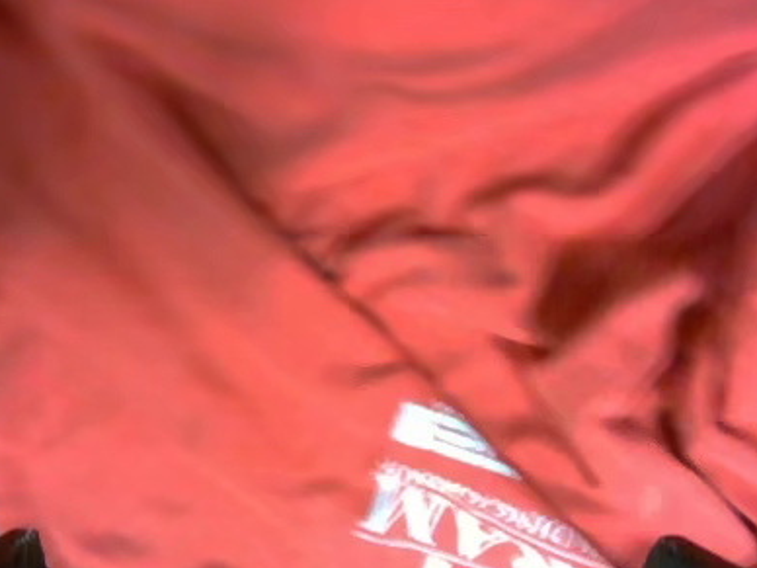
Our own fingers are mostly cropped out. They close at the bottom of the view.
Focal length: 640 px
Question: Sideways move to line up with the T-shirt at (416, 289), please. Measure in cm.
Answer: 2.7 centimetres right or so.

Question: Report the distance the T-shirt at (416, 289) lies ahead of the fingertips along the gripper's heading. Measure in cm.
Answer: Still 15.6 centimetres.

